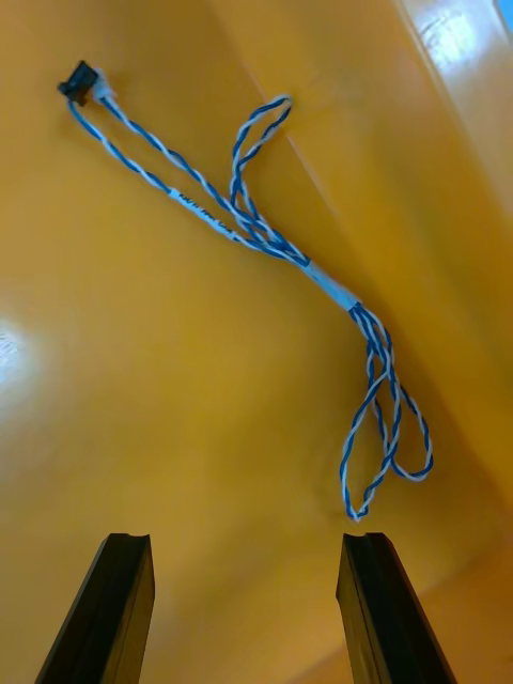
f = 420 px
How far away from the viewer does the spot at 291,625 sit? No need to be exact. It's 15 cm away.
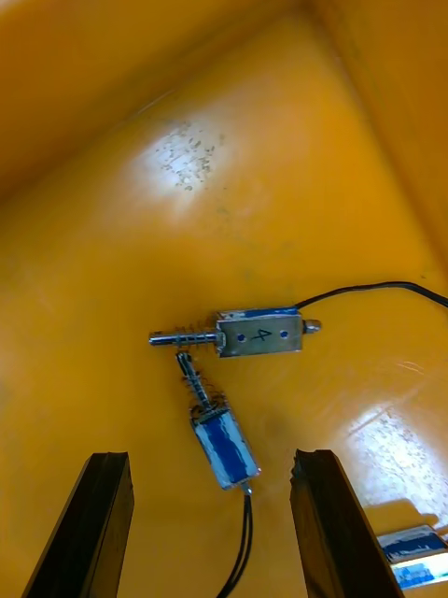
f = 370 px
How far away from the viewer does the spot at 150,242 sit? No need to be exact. It's 13 cm away.
